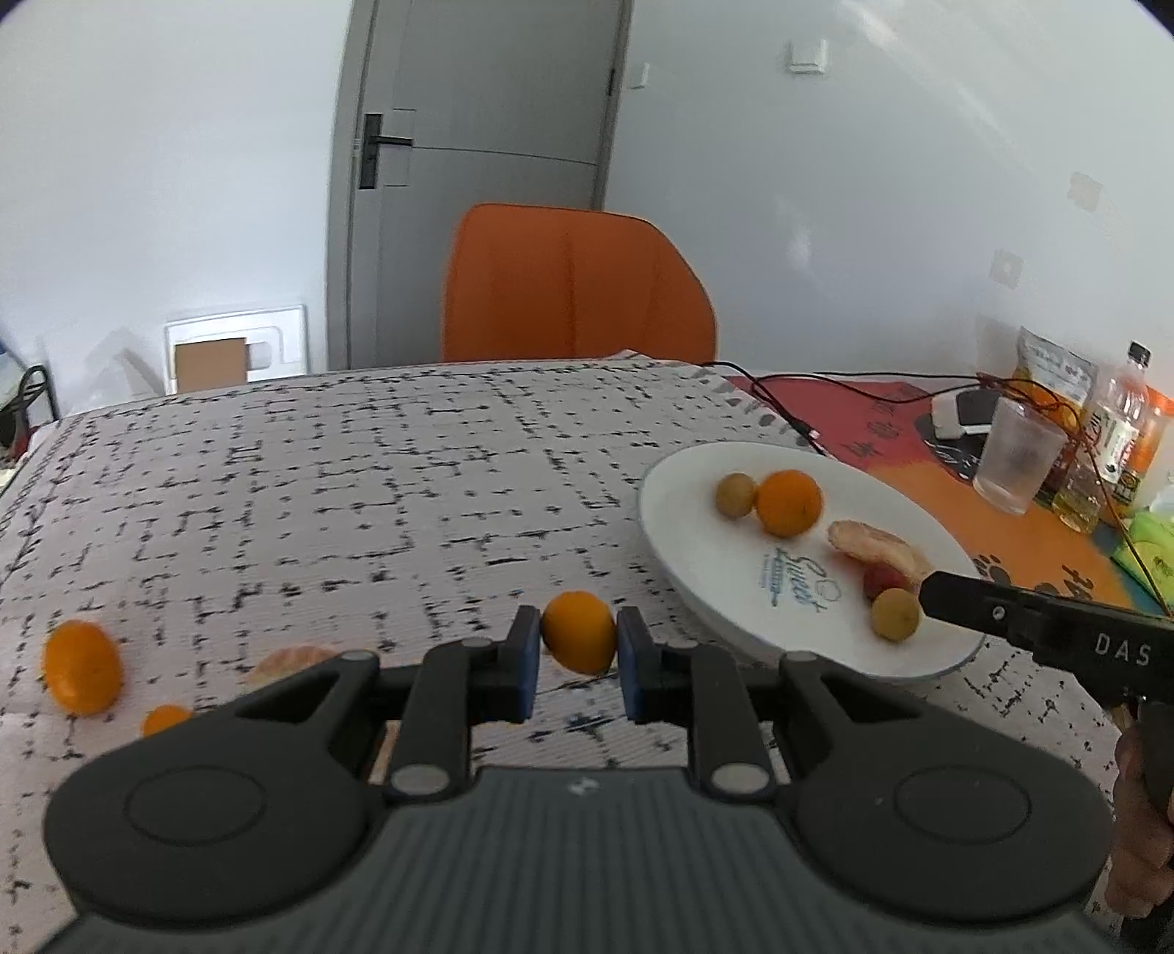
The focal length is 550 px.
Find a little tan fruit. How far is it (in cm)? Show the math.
Location: (736, 494)
Opposite edges: (729, 520), (739, 473)
Apparent span = √((739 - 729)² + (520 - 473)²) = 48 px
Physical span ≈ 2.9 cm
Depth = focal length × physical span / apparent span = 550 × 2.9 / 48 = 33.2 cm
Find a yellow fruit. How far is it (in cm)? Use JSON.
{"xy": [896, 615], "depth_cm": 24.3}
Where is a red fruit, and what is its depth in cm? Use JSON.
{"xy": [885, 580], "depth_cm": 26.5}
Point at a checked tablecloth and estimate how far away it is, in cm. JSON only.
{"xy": [294, 485], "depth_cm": 30.1}
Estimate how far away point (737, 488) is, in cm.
31.9
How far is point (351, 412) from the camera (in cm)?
39.6
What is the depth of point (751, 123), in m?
1.024
